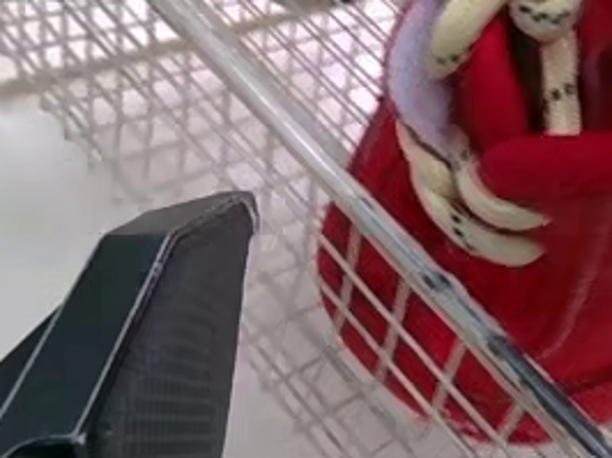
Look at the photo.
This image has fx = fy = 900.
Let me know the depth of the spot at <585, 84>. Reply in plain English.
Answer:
Roughly 4.0 inches.
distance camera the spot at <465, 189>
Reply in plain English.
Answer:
Roughly 4.2 inches from the viewpoint.
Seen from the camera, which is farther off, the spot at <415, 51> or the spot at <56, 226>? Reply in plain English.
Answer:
The more distant is the spot at <56, 226>.
